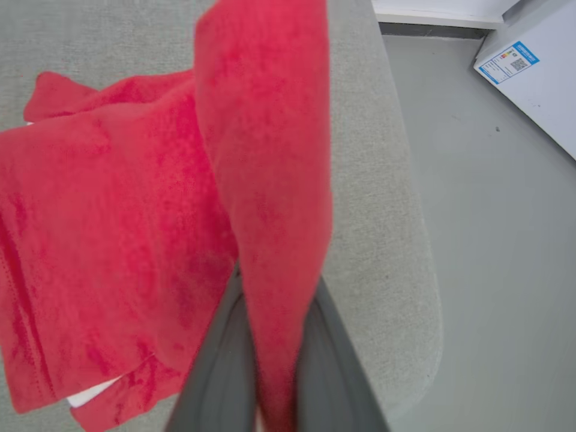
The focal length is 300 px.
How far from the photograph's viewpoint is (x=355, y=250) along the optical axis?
22.7cm

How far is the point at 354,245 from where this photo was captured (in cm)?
22.8

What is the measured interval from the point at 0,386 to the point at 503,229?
0.898 m

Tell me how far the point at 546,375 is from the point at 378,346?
0.761 metres

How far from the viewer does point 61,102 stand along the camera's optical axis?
16.8cm

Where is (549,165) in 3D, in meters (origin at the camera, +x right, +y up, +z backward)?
(0.695, 0.135, -0.796)

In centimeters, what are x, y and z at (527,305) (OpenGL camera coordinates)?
(57.0, -21.2, -71.5)

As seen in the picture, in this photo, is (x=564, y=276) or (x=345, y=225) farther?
(x=564, y=276)

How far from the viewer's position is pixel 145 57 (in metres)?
0.192

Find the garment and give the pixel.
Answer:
(92, 240)

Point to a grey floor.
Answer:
(519, 270)

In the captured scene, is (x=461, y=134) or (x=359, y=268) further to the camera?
(x=461, y=134)

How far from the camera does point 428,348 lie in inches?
9.54

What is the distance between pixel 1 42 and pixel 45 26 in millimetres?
29

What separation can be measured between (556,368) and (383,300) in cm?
79.1

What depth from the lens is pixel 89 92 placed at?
0.574 ft

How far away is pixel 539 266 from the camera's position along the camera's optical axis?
29.30 inches

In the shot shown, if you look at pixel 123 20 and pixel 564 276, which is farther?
pixel 564 276

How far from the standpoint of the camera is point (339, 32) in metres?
0.257
